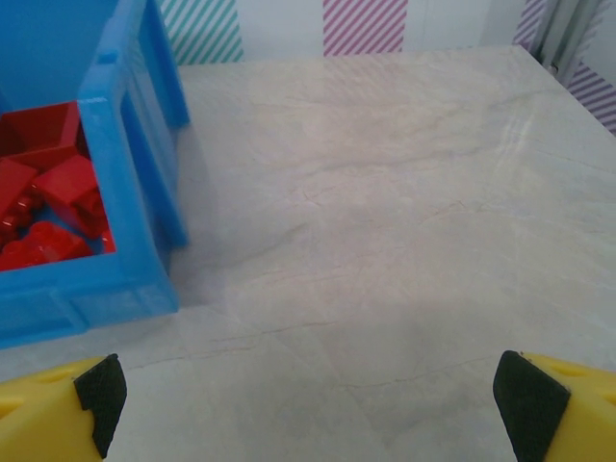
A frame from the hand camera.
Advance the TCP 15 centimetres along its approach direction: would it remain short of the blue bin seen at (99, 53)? no
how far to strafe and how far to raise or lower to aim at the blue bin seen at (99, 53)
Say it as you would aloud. eight centimetres left, seven centimetres up
